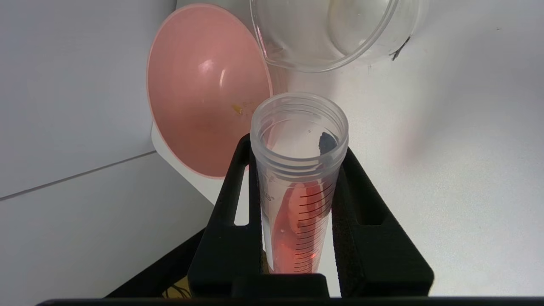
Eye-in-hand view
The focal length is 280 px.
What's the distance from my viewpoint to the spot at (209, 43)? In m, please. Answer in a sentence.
Along the camera's viewing axis, the spot at (209, 43) is 0.272 m out.
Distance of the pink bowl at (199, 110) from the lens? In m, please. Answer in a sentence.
The estimated depth of the pink bowl at (199, 110) from the camera is 0.307 m.
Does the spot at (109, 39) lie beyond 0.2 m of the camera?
yep
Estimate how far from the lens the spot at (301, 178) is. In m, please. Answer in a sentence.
In this image, the depth of the spot at (301, 178) is roughly 0.096 m.
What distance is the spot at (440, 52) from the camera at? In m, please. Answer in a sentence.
Along the camera's viewing axis, the spot at (440, 52) is 0.203 m out.
